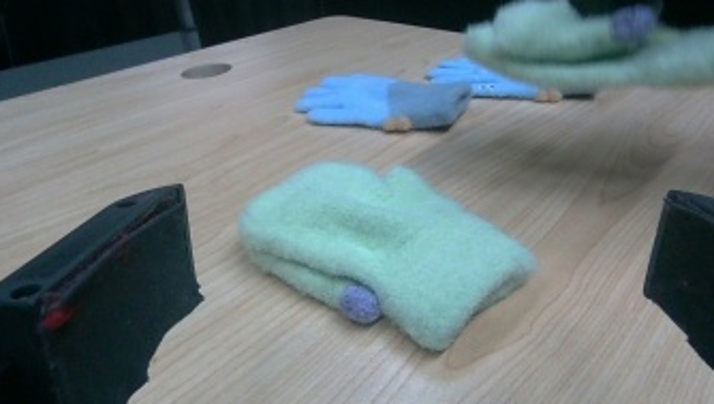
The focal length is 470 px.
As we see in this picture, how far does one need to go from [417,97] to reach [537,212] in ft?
0.442

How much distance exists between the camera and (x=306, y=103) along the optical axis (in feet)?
1.157

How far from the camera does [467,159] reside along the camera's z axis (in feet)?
0.896

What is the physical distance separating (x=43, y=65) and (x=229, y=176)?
1.526m

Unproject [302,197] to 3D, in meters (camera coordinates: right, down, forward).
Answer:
(-0.024, -0.002, 0.204)

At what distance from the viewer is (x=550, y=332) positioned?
6.39 inches

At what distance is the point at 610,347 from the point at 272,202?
0.462 feet

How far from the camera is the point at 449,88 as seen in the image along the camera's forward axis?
32.6 cm

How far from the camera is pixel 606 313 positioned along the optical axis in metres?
0.167

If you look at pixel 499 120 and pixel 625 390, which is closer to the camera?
pixel 625 390

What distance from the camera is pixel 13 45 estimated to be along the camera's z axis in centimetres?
144.8

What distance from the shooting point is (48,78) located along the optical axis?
57.68 inches

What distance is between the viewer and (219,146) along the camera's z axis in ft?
1.025

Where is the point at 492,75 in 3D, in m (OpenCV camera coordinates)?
(0.109, -0.101, 0.364)

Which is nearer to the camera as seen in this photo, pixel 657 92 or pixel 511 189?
pixel 511 189

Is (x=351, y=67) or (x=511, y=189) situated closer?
(x=511, y=189)

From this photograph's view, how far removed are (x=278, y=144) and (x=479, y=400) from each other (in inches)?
8.42

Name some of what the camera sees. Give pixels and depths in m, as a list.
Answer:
- table (616, 214): 0.215 m
